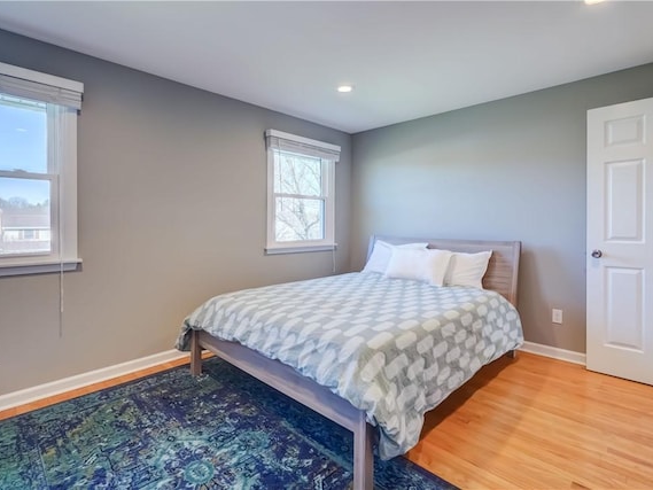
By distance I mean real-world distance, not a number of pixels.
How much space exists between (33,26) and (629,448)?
409 centimetres

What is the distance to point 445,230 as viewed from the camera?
12.0ft

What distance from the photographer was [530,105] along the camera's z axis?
10.1 ft

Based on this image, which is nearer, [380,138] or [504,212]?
[504,212]

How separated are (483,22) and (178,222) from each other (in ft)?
8.46

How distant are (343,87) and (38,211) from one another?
2.45 meters

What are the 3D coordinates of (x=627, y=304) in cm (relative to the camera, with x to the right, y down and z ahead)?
(222, 44, 256)

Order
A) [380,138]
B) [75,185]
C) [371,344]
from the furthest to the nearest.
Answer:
1. [380,138]
2. [75,185]
3. [371,344]

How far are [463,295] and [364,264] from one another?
1886 millimetres

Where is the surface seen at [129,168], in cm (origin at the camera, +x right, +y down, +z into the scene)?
(-150, -59, 259)

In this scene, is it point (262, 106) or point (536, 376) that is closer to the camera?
point (536, 376)

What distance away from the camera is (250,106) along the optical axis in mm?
3335

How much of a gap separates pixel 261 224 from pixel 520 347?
2.59 metres

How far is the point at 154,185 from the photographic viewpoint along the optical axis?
2730 mm

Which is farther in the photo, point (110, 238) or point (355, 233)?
point (355, 233)

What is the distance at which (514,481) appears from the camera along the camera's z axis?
1.54 m

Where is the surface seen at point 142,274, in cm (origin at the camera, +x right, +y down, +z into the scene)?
(-145, 24, 269)

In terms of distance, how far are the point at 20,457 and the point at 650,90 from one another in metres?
4.54

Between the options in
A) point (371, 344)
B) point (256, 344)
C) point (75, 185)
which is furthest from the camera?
point (75, 185)

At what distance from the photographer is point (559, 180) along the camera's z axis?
2.96 m

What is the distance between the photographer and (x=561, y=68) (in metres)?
2.61

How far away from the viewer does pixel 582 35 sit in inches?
85.3

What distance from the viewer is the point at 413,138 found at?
387cm
